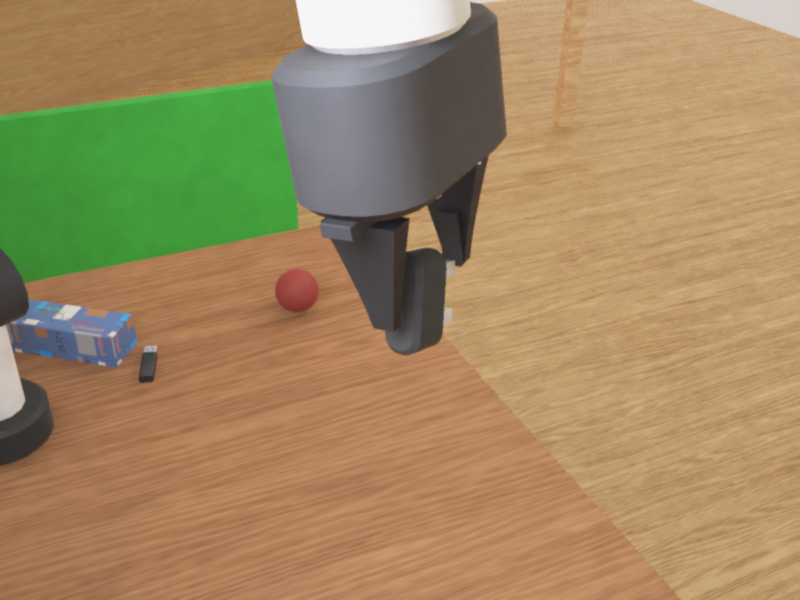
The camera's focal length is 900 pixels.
Out of the charger at (422, 302) and the ball at (296, 290), the one further from the camera is the ball.
The spot at pixel (610, 128) and the USB stick at (148, 364) differ in depth, and the closer of them is the USB stick at (148, 364).
The range from the camera to the spot at pixel (520, 569) is 67 centimetres.
Seen from the camera, the spot at pixel (60, 380) lies at a depth of 86 centimetres.
Taking depth into account, the spot at pixel (520, 569) and the ball at (296, 290) are 39 centimetres apart.
From the look of it, the spot at pixel (413, 334) is 37 centimetres from the camera.
The z-distance from the camera to the spot at pixel (674, 391) is 240 centimetres.
